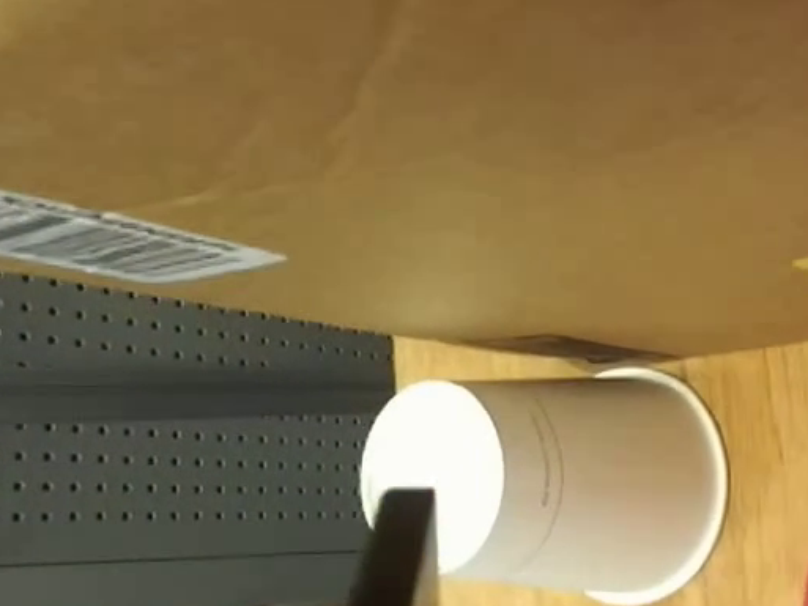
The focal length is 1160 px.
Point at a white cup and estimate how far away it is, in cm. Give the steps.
Position in the image: (570, 468)
Endpoints: (544, 381), (544, 586)
Size in pixels = 586 - 381 = 205 px
Physical size ≈ 6.6 cm
Distance = focal length × physical size / size in pixels = 1160 × 6.6 / 205 = 37.3 cm
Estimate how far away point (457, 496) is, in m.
0.340
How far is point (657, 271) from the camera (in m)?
0.275
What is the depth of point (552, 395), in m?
0.366
